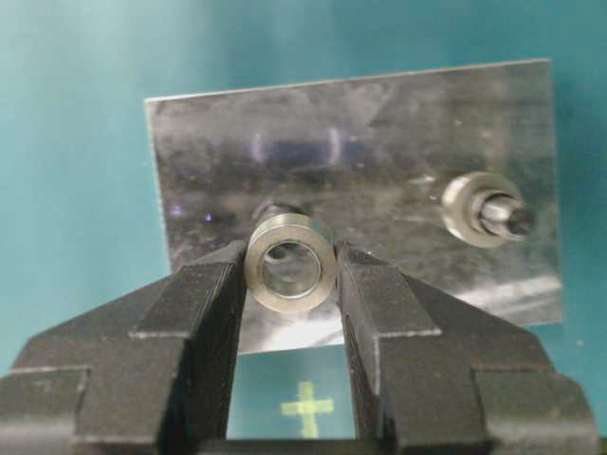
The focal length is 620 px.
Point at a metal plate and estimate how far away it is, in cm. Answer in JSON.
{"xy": [363, 152], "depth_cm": 22.8}
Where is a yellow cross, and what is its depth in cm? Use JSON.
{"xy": [306, 408], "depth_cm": 26.8}
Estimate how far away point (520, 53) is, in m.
0.250
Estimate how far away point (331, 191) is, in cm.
22.9
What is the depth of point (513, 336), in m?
0.089
